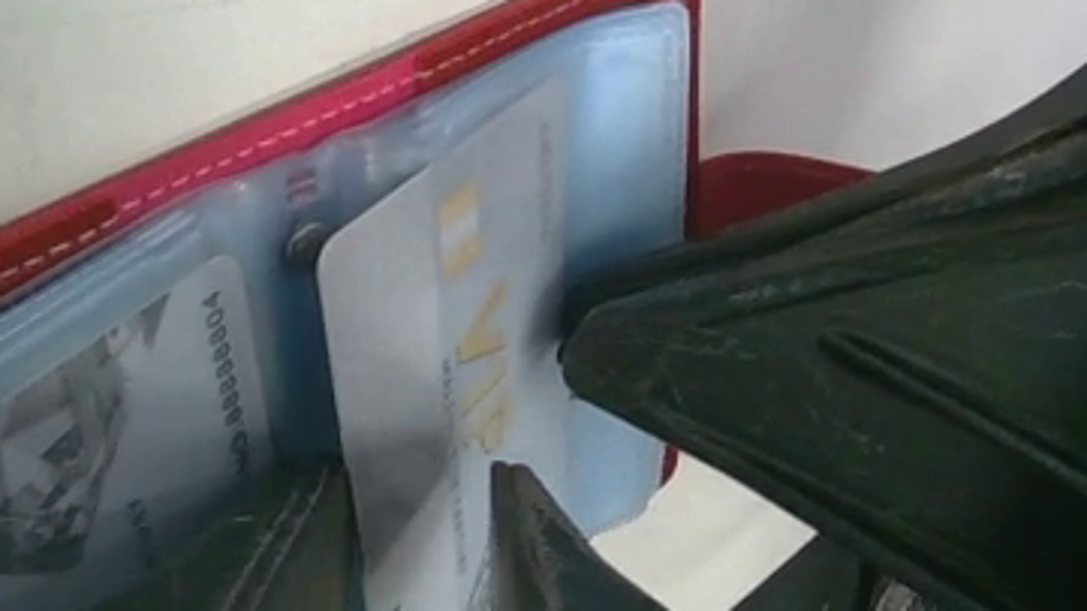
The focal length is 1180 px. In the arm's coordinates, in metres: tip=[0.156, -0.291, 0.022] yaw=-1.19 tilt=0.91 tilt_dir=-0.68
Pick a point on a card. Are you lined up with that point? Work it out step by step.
Card: at (441, 281)
Where the gripper would land if it went straight down: (381, 456)
Error right in the image ~ 0.012 m
Error up in the image ~ 0.021 m
Image right, in the arm's axes = (cos(yaw), sin(yaw)) = (cos(-1.19), sin(-1.19)) = (0.372, -0.928)
Image up, in the arm's axes = (-sin(yaw), cos(yaw)) = (0.928, 0.372)
Move = error right * image right + error up * image up = 0.012 * (0.372, -0.928) + 0.021 * (0.928, 0.372) = (0.024, -0.003) m
Goal = tip + move = (0.156, -0.291) + (0.024, -0.003) = (0.180, -0.294) m
Length of the move = sqrt(0.024**2 + (-0.003)**2) = 0.024 m
Lined up (within 0.02 m)? 0.024 >= 0.02, so no
